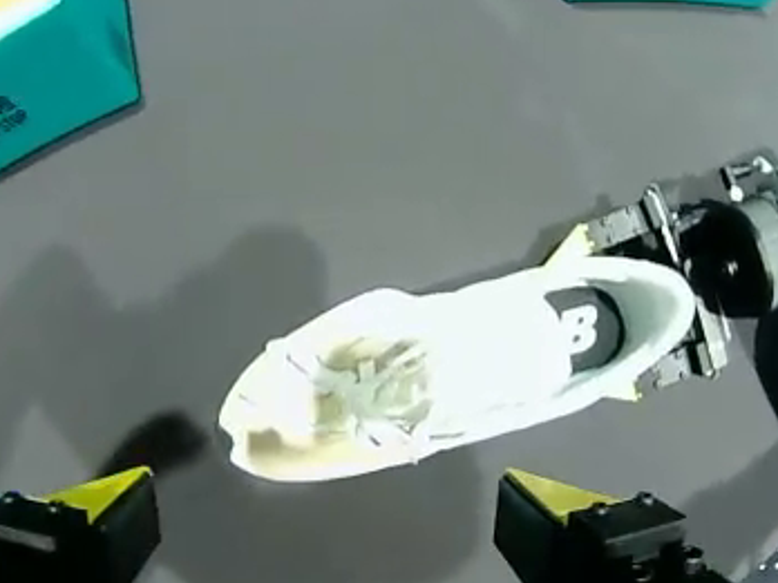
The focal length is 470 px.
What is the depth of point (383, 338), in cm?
24.4
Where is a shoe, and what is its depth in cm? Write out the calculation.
Pixel: (396, 378)
Edges: (442, 293), (476, 441)
Span in pixels = √((476 − 442)² + (441 − 293)²) = 152 px
Real span ≈ 7.9 cm
Distance from the camera = focal length × real span / span in pixels = 470 × 7.9 / 152 = 24.4 cm
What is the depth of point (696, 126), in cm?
33.4
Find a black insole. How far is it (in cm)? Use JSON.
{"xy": [591, 316], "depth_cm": 28.2}
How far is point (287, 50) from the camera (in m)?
0.340
